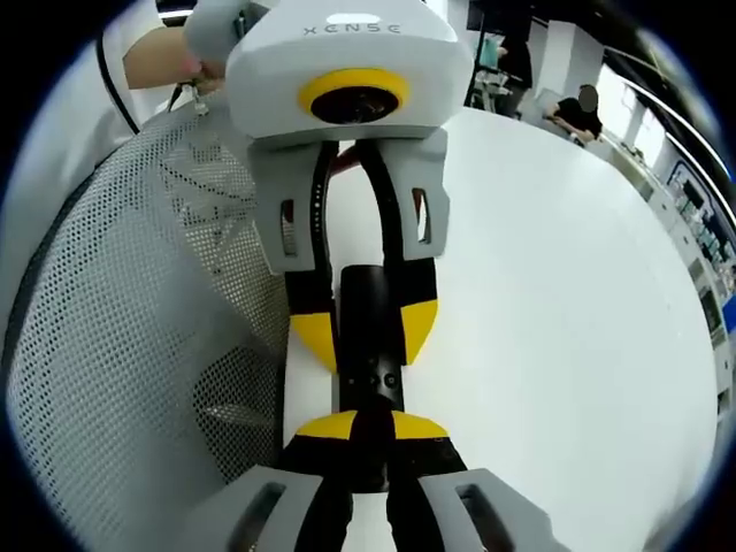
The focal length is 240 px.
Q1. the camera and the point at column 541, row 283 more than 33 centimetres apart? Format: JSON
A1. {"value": false}

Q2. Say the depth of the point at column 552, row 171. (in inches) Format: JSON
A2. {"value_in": 12.8}

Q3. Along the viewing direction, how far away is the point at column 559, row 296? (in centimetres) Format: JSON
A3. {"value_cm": 18.1}

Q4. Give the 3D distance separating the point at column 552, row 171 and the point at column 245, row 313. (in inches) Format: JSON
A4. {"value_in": 21.3}

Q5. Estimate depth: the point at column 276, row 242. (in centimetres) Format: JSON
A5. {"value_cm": 10.6}

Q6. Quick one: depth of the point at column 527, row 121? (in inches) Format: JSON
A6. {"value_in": 49.2}

